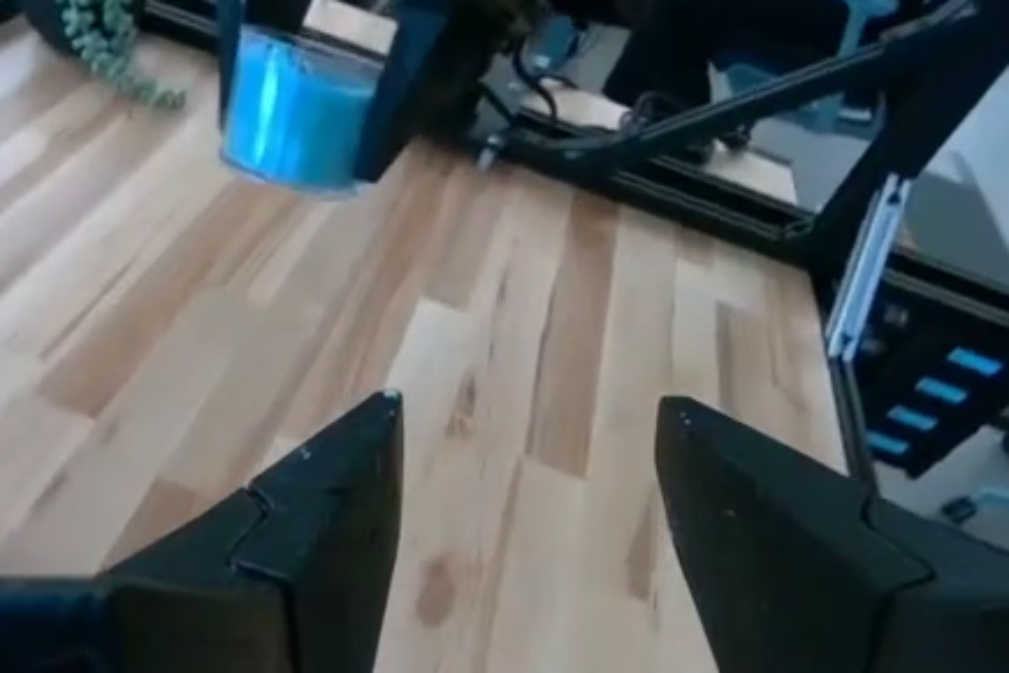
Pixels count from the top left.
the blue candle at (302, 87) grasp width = 0.04 m
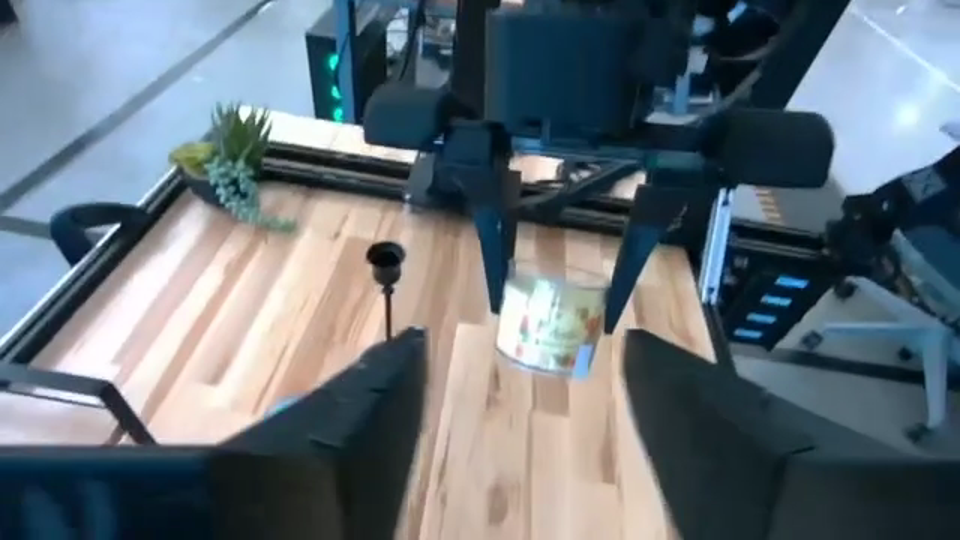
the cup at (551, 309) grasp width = 0.05 m
